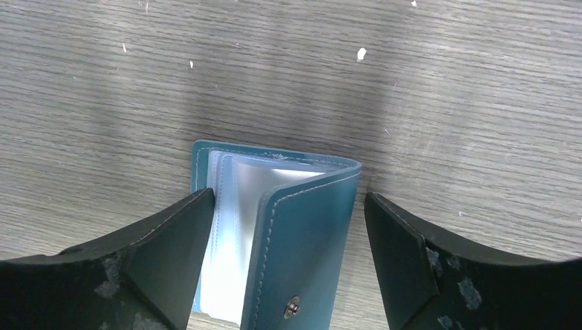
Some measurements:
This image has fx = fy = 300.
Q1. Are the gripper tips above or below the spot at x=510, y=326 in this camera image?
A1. above

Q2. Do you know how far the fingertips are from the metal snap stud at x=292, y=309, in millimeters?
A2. 54

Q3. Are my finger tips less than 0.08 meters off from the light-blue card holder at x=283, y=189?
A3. yes

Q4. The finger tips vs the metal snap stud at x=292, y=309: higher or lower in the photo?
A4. higher

